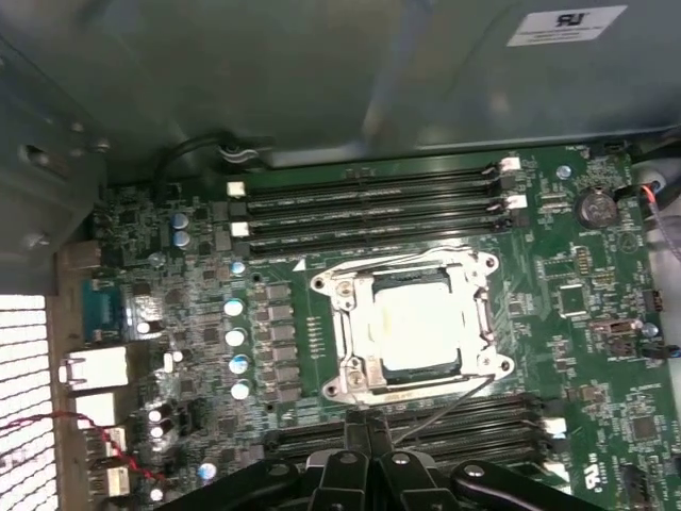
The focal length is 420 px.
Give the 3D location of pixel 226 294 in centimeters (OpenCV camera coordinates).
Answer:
(-5.9, 1.8, 21.8)

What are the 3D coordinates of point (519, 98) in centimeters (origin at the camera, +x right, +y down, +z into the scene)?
(7.7, -7.0, 18.0)

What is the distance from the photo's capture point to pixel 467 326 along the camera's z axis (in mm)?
220

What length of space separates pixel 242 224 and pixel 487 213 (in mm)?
131

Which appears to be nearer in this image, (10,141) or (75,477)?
(10,141)

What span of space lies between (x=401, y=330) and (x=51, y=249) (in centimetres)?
15.9

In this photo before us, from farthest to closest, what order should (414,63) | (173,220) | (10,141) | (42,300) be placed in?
1. (173,220)
2. (42,300)
3. (414,63)
4. (10,141)

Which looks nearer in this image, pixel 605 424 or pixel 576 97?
pixel 576 97

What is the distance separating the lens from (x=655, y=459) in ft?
0.75

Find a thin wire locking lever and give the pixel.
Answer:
(446, 410)

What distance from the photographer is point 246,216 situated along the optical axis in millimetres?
207

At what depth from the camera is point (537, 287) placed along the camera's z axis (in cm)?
23.2

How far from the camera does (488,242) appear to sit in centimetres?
23.2

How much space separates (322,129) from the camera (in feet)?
0.64

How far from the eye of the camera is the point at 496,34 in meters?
0.13

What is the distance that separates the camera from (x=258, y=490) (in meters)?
0.10

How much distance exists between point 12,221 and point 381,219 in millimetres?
158

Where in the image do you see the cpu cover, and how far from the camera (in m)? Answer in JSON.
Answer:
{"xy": [347, 319], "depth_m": 0.217}

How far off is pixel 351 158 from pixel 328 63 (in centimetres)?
9.0
